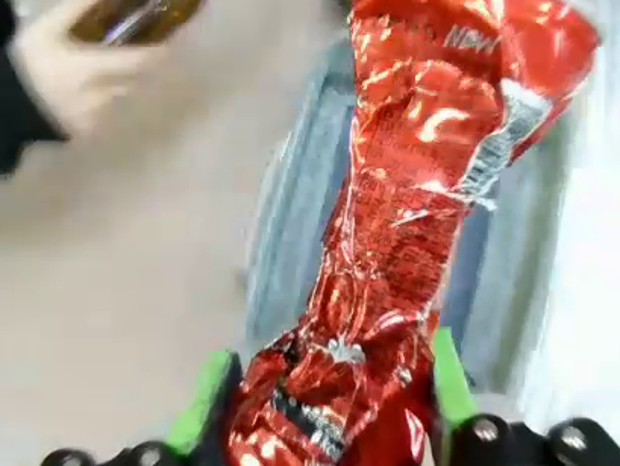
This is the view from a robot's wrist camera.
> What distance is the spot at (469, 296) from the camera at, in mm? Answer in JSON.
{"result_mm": 473}
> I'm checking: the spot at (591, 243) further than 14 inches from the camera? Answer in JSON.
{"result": true}
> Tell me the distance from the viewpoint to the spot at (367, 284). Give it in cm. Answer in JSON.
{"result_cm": 12.4}
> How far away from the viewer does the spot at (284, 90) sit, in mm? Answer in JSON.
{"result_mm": 506}
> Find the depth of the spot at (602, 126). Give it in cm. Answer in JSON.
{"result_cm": 64.1}
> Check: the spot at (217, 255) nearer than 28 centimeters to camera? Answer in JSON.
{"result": false}
